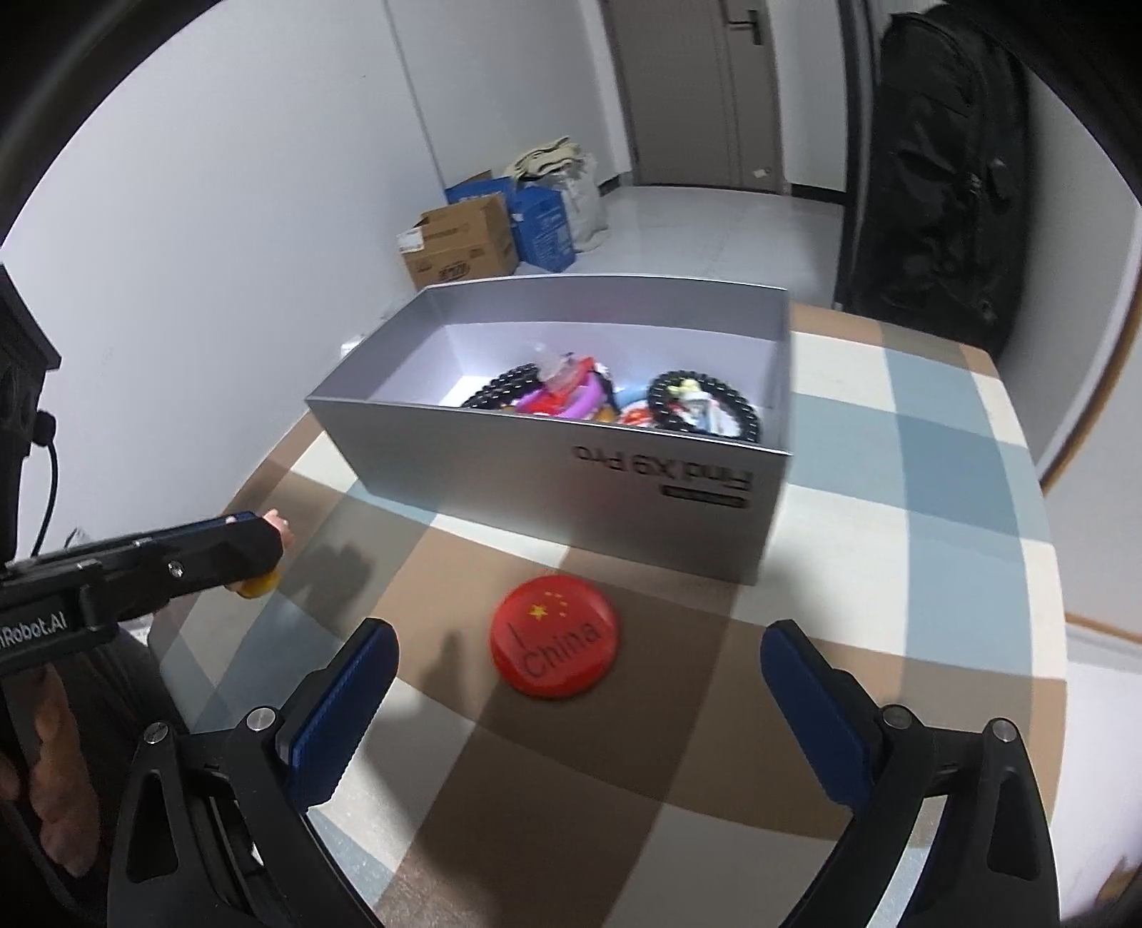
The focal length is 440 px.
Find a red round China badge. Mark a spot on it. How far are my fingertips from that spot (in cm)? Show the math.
Where the fingertips would meet: pixel (587, 617), depth ≈ 12.9 cm
Red round China badge: pixel (555, 647), depth ≈ 13.1 cm
Forward = object depth - fingertip depth = 13.1 - 12.9 = 0.2 cm
Right of the fingertips ≈ -1.0 cm
Down from the fingertips ≈ 1.0 cm
Distance = √(forward² + right² + down²) = √(0.2² + (-1.0)² + 1.0²) = 1.4 cm
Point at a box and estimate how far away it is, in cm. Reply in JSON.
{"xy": [572, 479], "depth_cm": 12.9}
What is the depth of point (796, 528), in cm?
14.8
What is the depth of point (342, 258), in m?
0.861
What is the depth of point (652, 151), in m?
1.822
